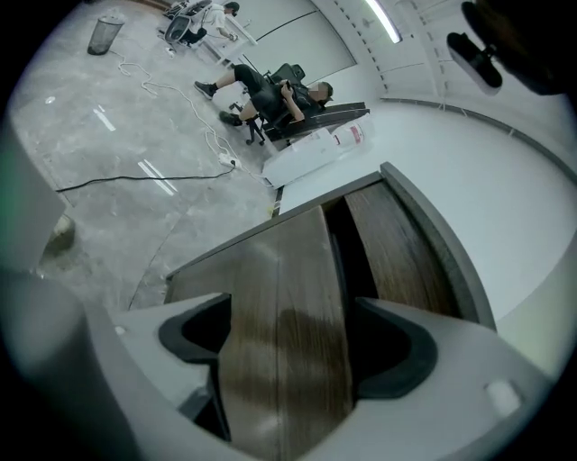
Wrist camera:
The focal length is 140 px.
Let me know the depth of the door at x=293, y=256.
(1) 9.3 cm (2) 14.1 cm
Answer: 2
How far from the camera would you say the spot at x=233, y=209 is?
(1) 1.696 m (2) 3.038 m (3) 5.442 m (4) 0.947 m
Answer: 4
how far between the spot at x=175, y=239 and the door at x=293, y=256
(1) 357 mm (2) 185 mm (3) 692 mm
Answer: 3
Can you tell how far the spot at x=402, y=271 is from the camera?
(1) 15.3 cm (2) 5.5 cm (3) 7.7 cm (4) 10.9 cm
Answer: 3
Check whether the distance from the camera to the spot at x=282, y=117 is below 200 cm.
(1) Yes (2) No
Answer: 1
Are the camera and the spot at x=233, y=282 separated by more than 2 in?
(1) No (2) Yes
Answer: 2
